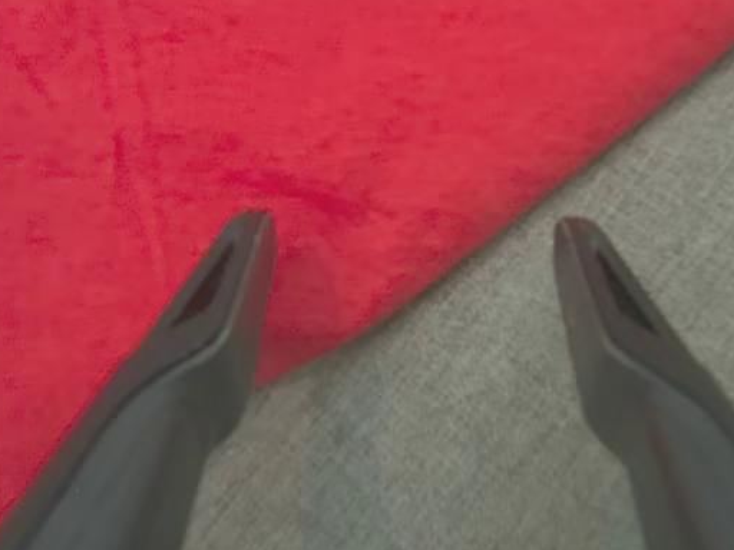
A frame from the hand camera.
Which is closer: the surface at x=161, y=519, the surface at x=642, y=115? surface at x=161, y=519
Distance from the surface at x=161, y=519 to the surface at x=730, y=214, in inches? 4.0
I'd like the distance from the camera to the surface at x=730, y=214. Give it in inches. 4.7
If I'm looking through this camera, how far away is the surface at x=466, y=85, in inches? 4.6
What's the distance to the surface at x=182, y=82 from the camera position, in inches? 4.5
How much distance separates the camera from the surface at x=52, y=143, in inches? 4.5
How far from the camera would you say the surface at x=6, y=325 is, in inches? 4.5
